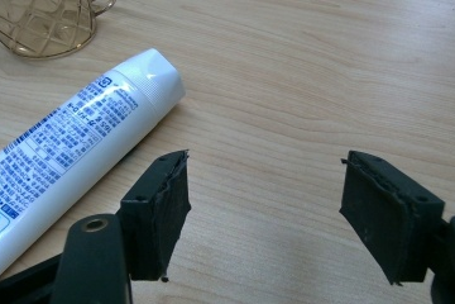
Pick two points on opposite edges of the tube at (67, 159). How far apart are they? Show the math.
Real size ≈ 3.9 cm
Edges: (34, 125), (92, 185)
Apparent size = √((92 - 34)² + (185 - 125)²) = 83 px
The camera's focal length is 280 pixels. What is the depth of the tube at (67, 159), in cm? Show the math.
Depth = focal length · real size / apparent size = 280 · 3.9 / 83 = 13.2 cm
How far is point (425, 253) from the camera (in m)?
0.068
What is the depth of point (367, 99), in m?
0.194
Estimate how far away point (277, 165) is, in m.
0.160
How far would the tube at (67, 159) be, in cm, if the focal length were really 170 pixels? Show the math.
Depth = focal length · real size / apparent size = 170 · 3.9 / 83 = 8.0 cm
